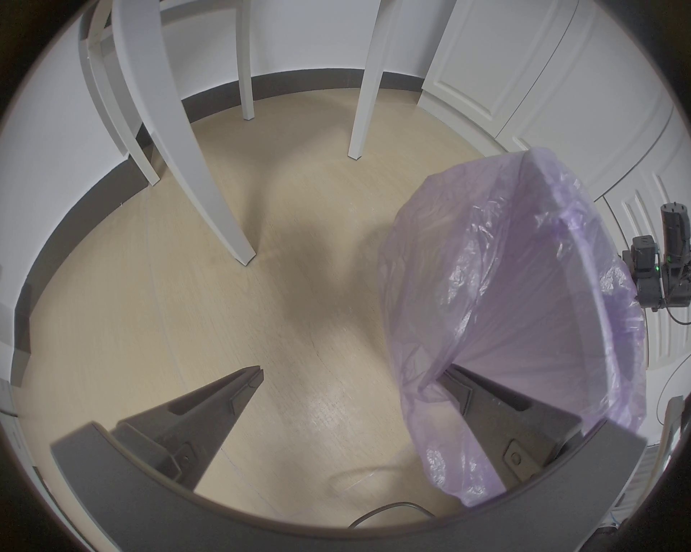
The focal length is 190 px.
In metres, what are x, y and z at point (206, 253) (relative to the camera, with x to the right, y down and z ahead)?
(-0.221, -0.037, 0.256)

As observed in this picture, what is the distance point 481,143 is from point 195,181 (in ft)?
2.946

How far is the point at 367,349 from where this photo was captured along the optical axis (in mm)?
245

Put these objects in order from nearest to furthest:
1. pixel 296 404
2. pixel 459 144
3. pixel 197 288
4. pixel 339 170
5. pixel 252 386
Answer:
pixel 252 386, pixel 296 404, pixel 197 288, pixel 339 170, pixel 459 144

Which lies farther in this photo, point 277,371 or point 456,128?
point 456,128

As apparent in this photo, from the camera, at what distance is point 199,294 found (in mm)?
232

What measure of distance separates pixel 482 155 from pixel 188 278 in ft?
3.218

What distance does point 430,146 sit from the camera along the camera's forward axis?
48.1 centimetres

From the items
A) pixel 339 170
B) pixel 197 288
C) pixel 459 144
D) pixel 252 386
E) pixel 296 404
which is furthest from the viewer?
pixel 459 144

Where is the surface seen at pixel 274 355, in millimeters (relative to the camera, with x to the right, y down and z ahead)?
(-91, 103, 223)

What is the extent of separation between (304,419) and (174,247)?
0.339m

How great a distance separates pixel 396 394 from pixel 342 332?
0.116 m

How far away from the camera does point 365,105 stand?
0.886ft

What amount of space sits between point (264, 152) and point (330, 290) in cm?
36.0

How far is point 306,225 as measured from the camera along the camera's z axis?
301 mm

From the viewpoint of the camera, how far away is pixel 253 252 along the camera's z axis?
0.254 meters

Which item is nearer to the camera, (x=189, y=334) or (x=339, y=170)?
(x=189, y=334)

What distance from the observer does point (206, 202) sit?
0.138 metres

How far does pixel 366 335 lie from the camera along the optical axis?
0.252 m

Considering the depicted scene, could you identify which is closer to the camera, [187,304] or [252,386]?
[252,386]

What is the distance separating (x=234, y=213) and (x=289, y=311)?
0.662 feet

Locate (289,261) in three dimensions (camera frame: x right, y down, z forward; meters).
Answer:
(-0.083, -0.024, 0.274)

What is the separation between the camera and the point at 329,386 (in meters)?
0.220
